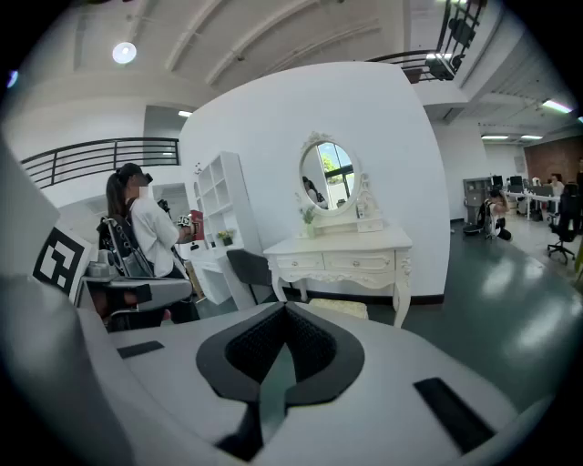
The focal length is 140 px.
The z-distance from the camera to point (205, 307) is 169 centimetres.
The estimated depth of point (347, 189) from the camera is 102 centimetres.
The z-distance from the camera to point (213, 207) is 172 centimetres.
